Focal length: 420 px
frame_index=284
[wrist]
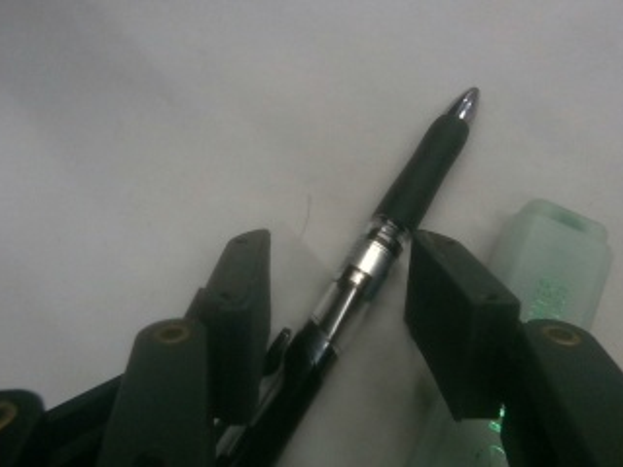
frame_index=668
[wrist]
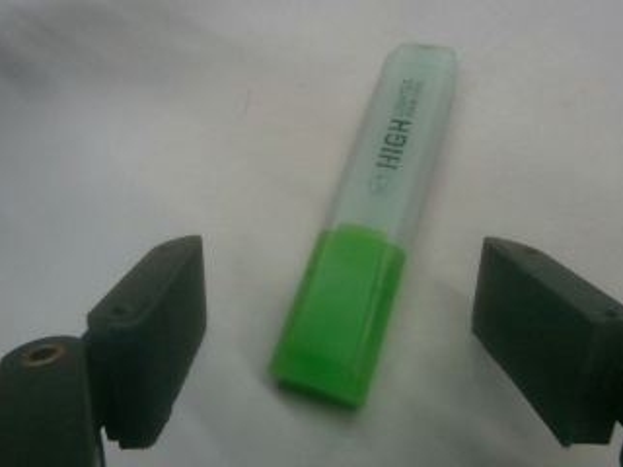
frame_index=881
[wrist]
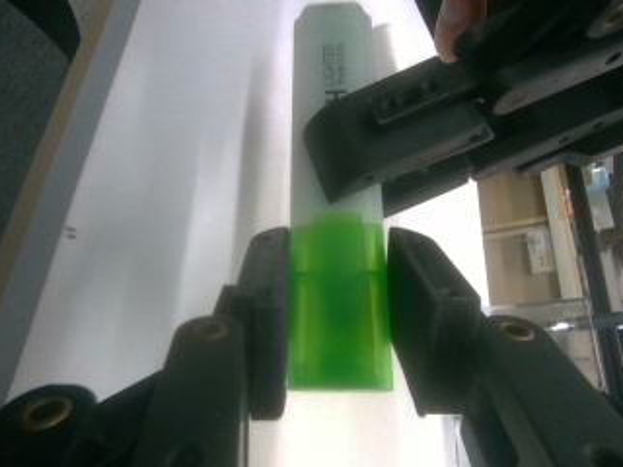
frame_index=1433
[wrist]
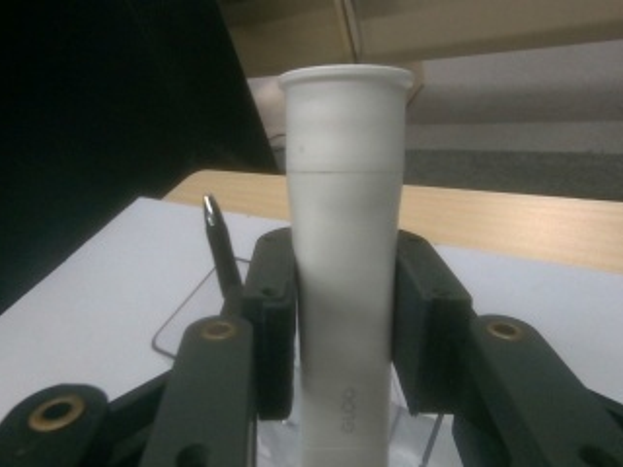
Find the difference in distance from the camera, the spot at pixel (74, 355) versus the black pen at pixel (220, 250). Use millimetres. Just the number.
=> 142
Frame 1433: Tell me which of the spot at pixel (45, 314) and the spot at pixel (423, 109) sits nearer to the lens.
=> spot at pixel (45, 314)
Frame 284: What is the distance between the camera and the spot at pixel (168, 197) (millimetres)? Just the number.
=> 122
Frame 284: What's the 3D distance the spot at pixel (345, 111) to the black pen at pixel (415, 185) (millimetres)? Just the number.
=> 44
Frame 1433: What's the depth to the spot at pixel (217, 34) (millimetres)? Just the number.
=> 1273
